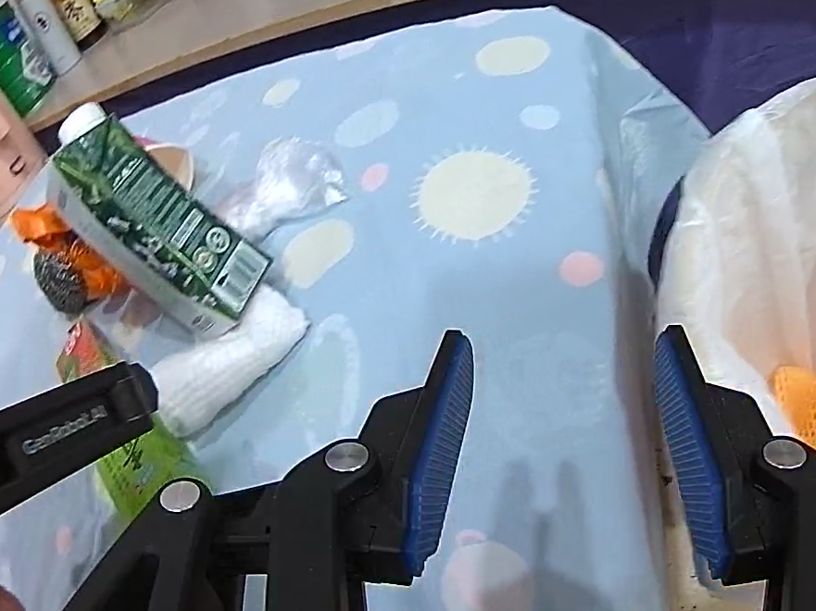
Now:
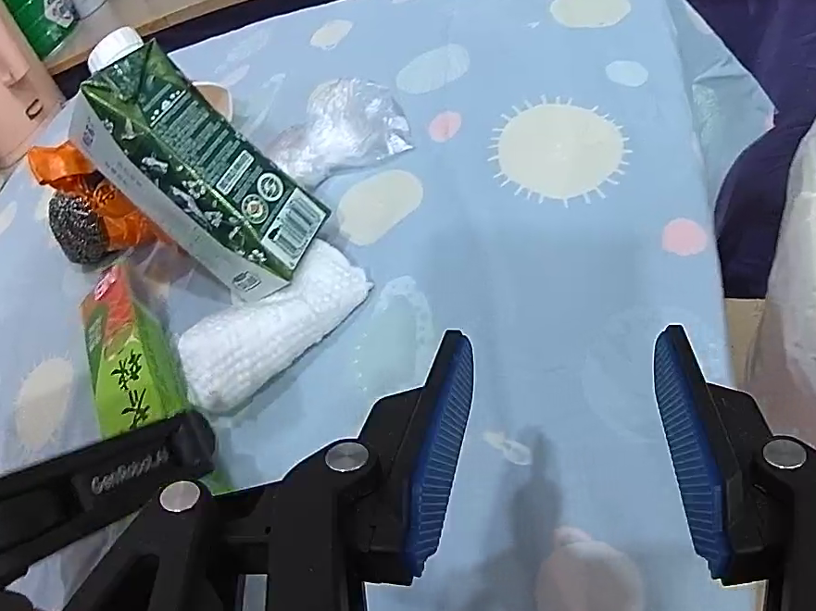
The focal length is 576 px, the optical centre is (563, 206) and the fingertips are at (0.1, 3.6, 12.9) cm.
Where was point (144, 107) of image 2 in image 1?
[107, 175]
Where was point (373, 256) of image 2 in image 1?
[311, 298]
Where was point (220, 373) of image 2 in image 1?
[180, 402]
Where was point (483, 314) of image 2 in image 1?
[404, 345]
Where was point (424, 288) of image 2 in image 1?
[353, 324]
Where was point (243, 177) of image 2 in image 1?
[193, 232]
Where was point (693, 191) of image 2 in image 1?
[593, 225]
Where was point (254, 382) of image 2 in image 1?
[210, 410]
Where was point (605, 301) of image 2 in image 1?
[509, 330]
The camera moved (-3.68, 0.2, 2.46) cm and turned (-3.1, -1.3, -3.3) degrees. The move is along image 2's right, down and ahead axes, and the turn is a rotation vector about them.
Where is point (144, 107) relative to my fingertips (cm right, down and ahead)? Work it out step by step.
In image 1: (107, 175)
Lens distortion: too large to triangulate
Estimated depth ~ 17.8 cm
Right of the camera ~ -16.3 cm
Down from the camera ~ -3.8 cm
Offset = (right, down, depth) - fingertips = (-16.3, -3.8, 17.8) - (0.1, 3.6, 12.9) = (-16.4, -7.4, 4.9) cm
Between the fingers? no
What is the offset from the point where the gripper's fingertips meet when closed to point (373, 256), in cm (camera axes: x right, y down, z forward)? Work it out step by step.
In image 1: (311, 298)
Lens distortion: too large to triangulate
Estimated depth ~ 24.5 cm
Right of the camera ~ -8.4 cm
Down from the camera ~ 2.3 cm
Offset = (right, down, depth) - fingertips = (-8.4, 2.3, 24.5) - (0.1, 3.6, 12.9) = (-8.5, -1.3, 11.6) cm
Between the fingers? no
